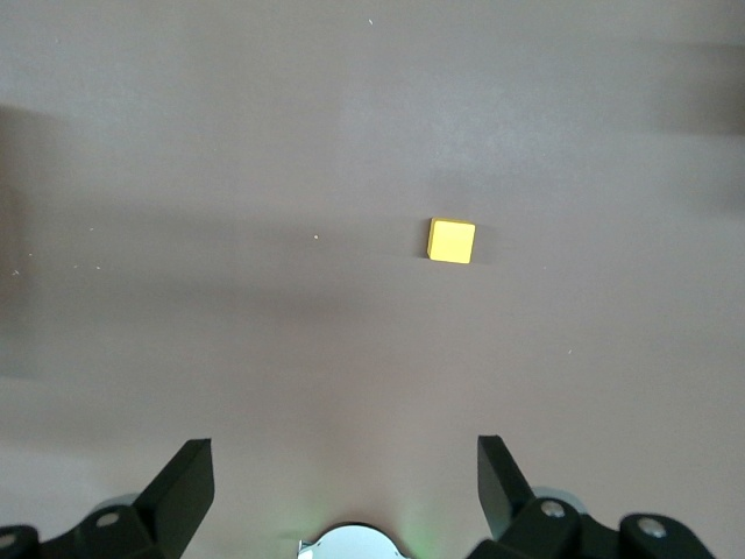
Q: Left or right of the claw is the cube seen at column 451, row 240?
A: right
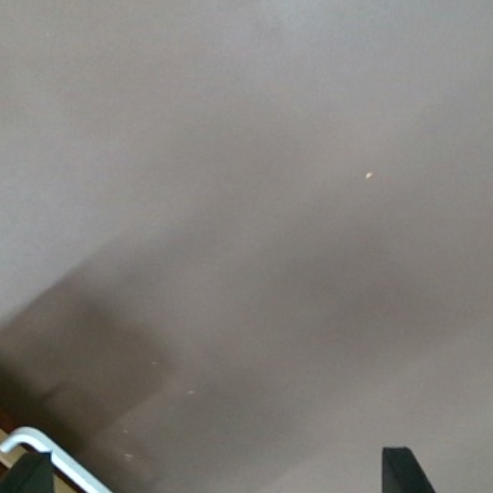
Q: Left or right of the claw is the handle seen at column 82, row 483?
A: left
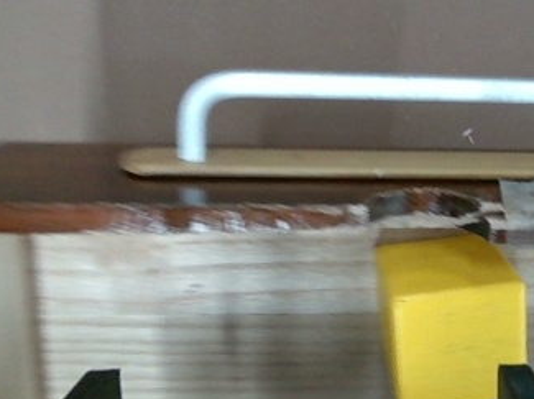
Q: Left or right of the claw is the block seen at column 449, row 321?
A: right
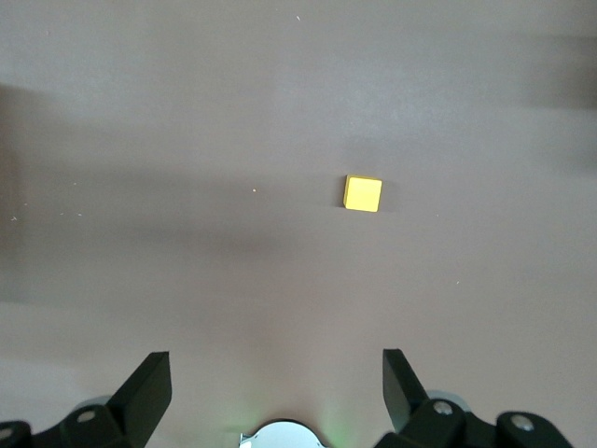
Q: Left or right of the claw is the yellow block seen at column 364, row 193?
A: right
